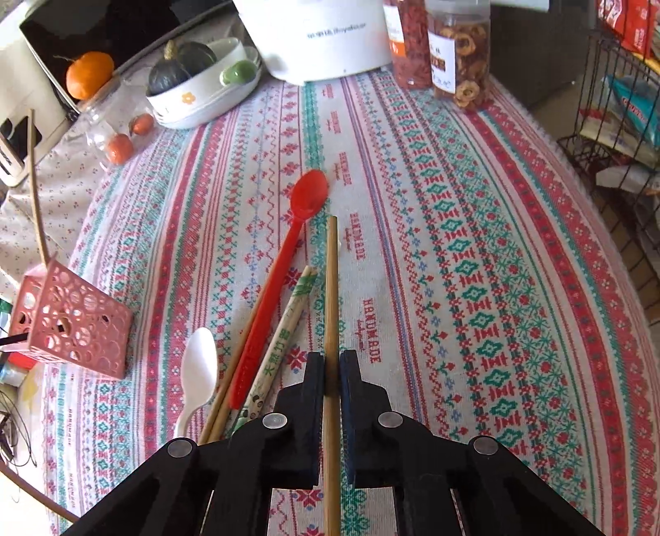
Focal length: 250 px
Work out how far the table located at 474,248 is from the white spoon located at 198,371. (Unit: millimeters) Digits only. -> 205
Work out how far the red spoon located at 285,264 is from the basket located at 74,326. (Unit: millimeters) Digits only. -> 177
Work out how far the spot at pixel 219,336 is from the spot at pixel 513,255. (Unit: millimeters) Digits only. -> 214
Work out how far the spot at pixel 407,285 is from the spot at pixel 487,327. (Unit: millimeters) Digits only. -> 58
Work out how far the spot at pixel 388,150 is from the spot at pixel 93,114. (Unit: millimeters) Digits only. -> 442
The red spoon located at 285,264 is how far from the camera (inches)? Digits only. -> 8.4
